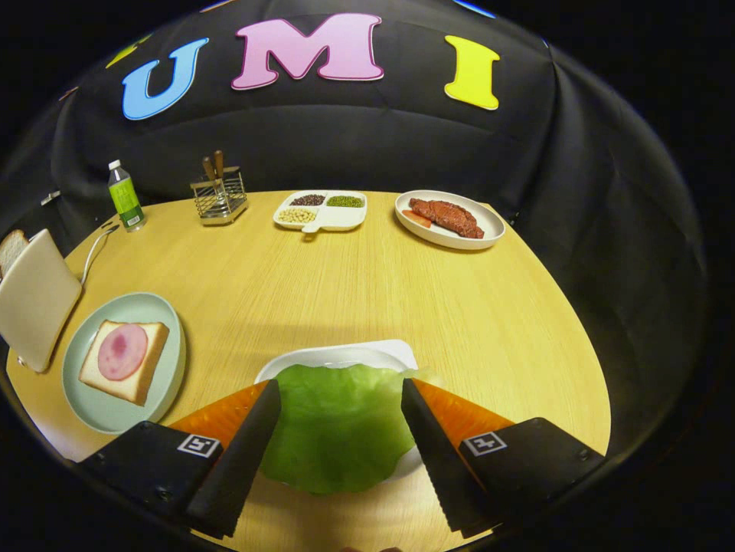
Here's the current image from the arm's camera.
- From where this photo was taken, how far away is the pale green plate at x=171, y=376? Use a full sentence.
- The estimated depth of the pale green plate at x=171, y=376 from the camera is 14.3 cm.
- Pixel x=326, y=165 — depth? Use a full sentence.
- The image puts pixel x=326, y=165 at a depth of 55.5 cm.
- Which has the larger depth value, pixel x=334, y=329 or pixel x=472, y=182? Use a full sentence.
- Out of pixel x=334, y=329 and pixel x=472, y=182, the one further from the camera is pixel x=472, y=182.
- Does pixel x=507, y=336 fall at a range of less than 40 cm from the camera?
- Yes.
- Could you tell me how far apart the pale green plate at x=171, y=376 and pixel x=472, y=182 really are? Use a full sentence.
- The pale green plate at x=171, y=376 and pixel x=472, y=182 are 76.5 cm apart.
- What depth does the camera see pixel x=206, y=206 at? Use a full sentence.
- The image puts pixel x=206, y=206 at a depth of 38.3 cm.
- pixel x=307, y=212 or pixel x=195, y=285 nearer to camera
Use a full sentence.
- The nearer to the camera, of pixel x=307, y=212 and pixel x=195, y=285, is pixel x=195, y=285.
